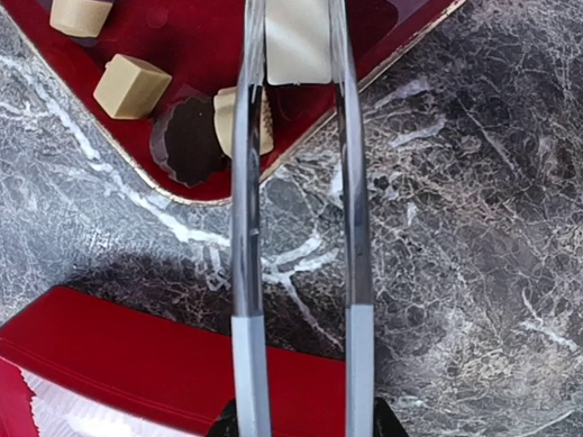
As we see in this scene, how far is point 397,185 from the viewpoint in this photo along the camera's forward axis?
0.146 m

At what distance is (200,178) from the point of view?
0.131 meters

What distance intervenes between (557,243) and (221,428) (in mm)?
157

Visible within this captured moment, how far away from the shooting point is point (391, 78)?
5.27 inches

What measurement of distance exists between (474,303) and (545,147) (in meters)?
0.076

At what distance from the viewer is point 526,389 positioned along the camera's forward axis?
0.170 meters

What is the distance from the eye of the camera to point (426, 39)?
0.421ft

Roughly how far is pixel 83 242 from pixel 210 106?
3.76 inches

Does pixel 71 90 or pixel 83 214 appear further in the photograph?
pixel 83 214

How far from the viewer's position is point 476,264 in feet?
0.499

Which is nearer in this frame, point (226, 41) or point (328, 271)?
point (226, 41)

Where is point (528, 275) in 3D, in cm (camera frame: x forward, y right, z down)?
(15.1, 10.8, 2.6)

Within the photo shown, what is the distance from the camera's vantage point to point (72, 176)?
156 millimetres

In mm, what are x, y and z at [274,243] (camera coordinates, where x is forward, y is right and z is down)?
(157, -7, 10)

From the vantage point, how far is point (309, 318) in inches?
6.53

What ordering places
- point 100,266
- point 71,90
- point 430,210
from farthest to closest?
point 100,266
point 430,210
point 71,90

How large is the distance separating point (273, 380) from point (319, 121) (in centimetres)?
10.1

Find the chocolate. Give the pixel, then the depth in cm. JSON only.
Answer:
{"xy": [134, 87], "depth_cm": 11.9}
